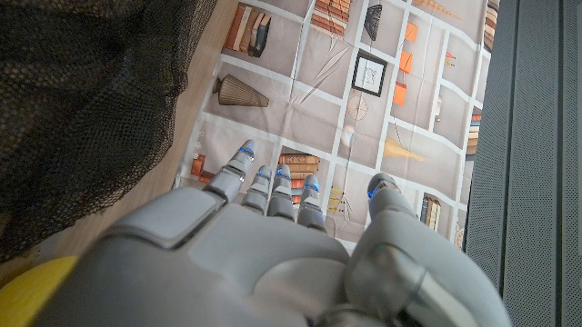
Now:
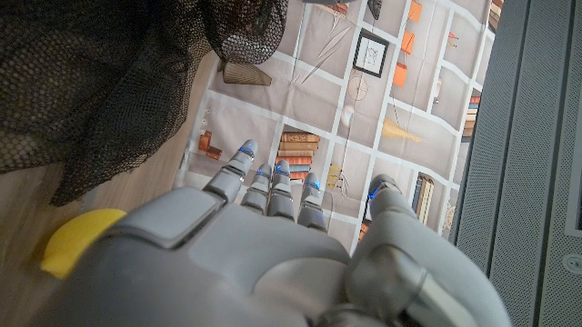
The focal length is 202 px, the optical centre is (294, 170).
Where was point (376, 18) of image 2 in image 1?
[373, 39]
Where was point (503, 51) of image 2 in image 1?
[495, 69]
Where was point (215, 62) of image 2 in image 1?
[211, 83]
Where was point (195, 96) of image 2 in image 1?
[189, 118]
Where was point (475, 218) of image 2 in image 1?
[481, 237]
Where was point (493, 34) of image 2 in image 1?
[489, 54]
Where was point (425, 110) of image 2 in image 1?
[426, 129]
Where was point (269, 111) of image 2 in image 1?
[267, 132]
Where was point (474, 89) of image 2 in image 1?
[475, 107]
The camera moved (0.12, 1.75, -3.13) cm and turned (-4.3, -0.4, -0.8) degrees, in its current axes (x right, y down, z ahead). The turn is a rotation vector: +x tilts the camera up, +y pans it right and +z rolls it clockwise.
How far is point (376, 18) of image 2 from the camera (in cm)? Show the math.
Same point in image 1: (373, 39)
Lens distortion: small, but non-square pixels can throw off triangulation
Estimated depth ≈ 60.6 cm
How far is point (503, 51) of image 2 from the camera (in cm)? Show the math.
Same point in image 1: (495, 69)
Lens distortion: small, but non-square pixels can throw off triangulation
Estimated depth ≈ 134.9 cm
